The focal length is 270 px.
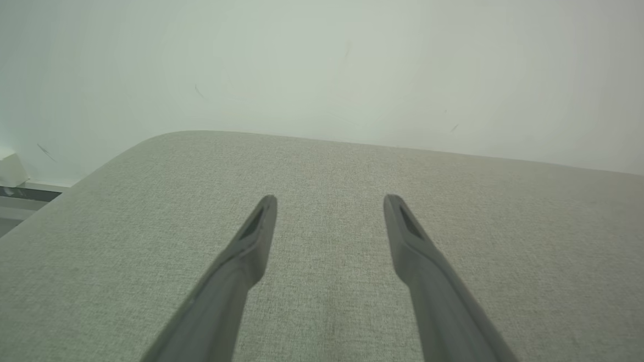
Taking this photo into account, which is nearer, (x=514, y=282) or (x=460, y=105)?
(x=514, y=282)

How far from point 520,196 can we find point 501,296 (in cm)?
18.5

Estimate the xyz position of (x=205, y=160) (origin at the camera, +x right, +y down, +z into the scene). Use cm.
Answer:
(-16.2, -2.8, 37.4)

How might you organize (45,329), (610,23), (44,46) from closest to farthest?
(45,329) < (610,23) < (44,46)

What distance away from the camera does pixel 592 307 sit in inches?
7.87

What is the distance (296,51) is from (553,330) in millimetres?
591

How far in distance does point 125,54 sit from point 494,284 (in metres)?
0.788

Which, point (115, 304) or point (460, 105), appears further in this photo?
point (460, 105)

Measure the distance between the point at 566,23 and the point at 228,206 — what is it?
71.0cm

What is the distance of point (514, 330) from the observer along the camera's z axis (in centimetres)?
18.3

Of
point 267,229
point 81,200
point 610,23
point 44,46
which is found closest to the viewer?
point 267,229

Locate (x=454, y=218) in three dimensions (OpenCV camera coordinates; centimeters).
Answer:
(14.4, 4.0, 28.2)

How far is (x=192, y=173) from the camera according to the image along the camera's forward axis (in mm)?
343

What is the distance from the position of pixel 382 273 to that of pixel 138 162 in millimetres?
359

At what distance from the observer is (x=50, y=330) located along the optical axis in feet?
0.555

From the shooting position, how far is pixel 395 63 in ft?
1.863

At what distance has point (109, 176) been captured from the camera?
34.3cm

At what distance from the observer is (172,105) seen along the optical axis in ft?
2.117

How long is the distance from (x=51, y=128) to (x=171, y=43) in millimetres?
443

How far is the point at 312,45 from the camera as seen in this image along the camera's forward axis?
0.564m

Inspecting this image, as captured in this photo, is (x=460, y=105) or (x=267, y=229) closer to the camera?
(x=267, y=229)

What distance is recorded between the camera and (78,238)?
0.244m

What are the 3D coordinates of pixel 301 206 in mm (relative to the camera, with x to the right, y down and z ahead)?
(-21, 28, 286)
